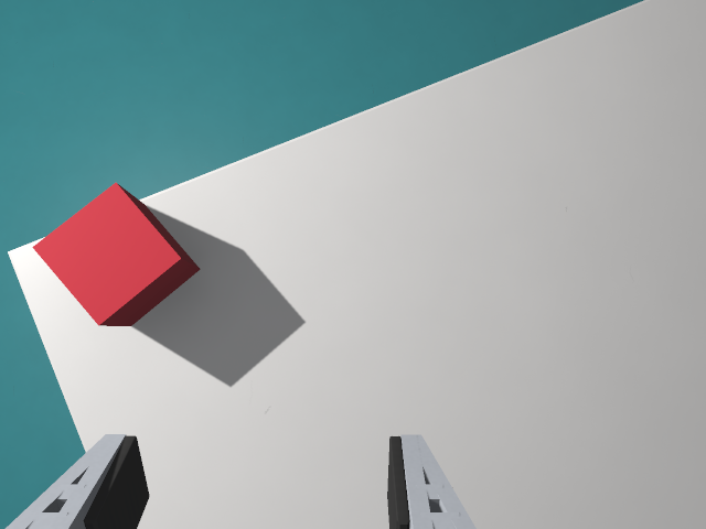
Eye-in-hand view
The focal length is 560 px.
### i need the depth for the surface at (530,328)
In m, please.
0.317 m

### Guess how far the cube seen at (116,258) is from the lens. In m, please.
0.258 m

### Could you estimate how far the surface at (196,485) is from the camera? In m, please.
0.294 m

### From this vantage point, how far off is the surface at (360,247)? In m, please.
0.315 m

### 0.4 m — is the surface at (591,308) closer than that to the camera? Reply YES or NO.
YES

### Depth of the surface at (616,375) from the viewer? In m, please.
0.318 m

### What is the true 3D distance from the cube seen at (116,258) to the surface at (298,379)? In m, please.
0.112 m

